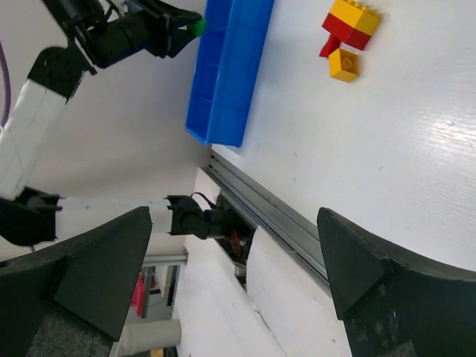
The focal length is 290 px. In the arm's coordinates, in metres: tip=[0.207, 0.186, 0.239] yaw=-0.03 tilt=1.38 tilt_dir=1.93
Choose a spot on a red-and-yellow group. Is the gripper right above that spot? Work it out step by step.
Red-and-yellow group: pixel (349, 22)
Where the gripper would land: (472, 231)
Gap right in the picture ≈ -0.066 m
Gap up in the picture ≈ 0.253 m
Picture right, in the arm's axes = (cos(yaw), sin(yaw)) = (cos(-0.03), sin(-0.03)) = (1.000, -0.030)
Picture up, in the arm's axes = (-sin(yaw), cos(yaw)) = (0.030, 1.000)
Move = gap right * picture right + gap up * picture up = -0.066 * (1.000, -0.030) + 0.253 * (0.030, 1.000) = (-0.058, 0.255) m
Goal = tip + move = (0.207, 0.186) + (-0.058, 0.255) = (0.149, 0.441) m
Length of the move = sqrt((-0.058)^2 + 0.255^2) = 0.262 m
Lined up (within 0.02 m)? 0.262 >= 0.02, so no
